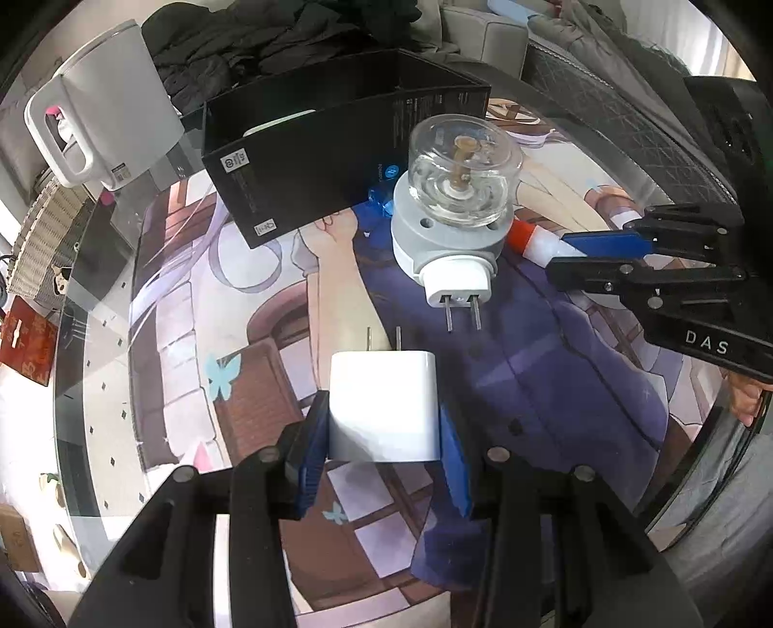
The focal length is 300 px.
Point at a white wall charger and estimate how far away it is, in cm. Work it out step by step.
Pixel: (384, 411)
Edge pixels: (330, 408), (438, 406)
Apparent size = sqrt((438 - 330)^2 + (408 - 406)^2) = 108 px
Actual size: about 3.8 cm
Distance from the camera = focal length * actual size / apparent size = 300 * 3.8 / 108 = 10.6 cm
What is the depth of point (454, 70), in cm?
14.9
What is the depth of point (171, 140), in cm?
26.0
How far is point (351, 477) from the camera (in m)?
0.113
